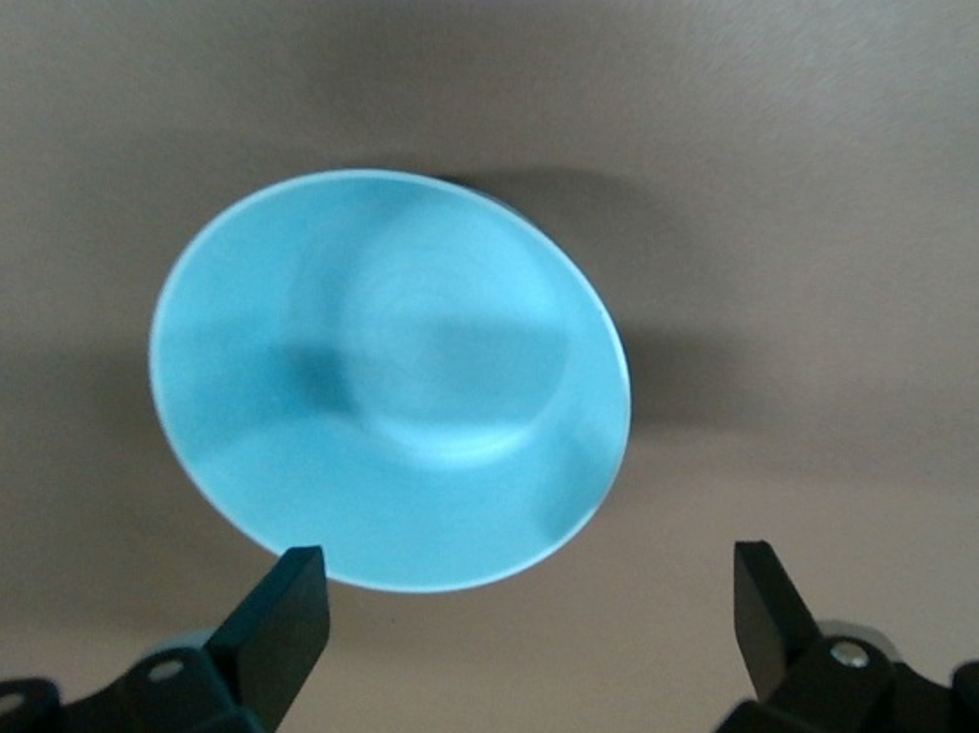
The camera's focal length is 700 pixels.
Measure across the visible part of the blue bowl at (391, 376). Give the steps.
Actual span ≈ 11.8 cm
Edges: (165, 284), (615, 473)
Span in the image = √((615 - 165)² + (473 - 284)²) = 488 px
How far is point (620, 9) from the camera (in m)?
0.18
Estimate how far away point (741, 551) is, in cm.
14.2
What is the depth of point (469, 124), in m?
0.19
